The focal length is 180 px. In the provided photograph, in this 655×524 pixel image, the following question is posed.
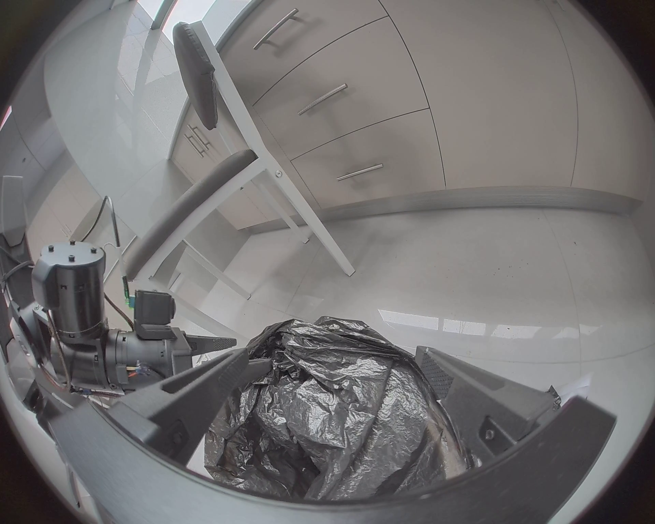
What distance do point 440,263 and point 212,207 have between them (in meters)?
0.538

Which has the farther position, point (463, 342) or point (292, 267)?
point (292, 267)

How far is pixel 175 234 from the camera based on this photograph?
0.257m

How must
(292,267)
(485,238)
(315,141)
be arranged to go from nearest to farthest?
(485,238)
(315,141)
(292,267)

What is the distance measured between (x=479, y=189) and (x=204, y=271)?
141.2 centimetres

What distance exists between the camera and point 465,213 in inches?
18.32

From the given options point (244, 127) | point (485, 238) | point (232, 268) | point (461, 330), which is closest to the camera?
point (244, 127)

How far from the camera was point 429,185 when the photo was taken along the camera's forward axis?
43.0 centimetres

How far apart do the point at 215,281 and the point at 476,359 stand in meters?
1.326

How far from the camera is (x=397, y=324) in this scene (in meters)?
0.382

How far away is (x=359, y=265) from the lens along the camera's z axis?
0.558 m

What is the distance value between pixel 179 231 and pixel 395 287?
0.500 metres

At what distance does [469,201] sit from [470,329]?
396mm

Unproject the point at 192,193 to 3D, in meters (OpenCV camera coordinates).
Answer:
(-0.245, -0.124, 0.259)

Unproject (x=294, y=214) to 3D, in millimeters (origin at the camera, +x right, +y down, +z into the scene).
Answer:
(-150, -214, 780)

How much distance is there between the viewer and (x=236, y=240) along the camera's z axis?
1.181 metres

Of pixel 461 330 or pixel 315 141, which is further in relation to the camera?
pixel 315 141

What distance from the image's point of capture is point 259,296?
2.353 ft

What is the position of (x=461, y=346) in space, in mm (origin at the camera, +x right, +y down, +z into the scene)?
(266, 170, 280)

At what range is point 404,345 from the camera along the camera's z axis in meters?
0.347

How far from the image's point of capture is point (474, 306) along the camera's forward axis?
310mm

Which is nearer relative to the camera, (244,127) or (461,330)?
(244,127)
